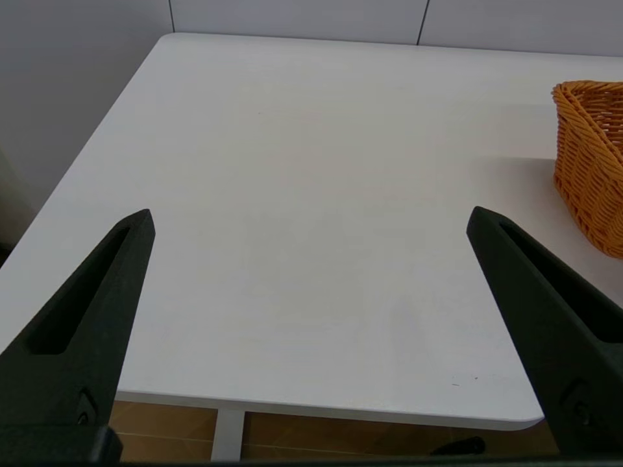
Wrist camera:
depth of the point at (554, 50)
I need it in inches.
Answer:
27.8
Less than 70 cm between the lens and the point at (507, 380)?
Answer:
yes
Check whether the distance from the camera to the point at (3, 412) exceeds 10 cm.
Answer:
no
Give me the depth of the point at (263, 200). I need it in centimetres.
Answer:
40.1
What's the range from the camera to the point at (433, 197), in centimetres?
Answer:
42.5
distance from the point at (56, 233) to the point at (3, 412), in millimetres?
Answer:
338
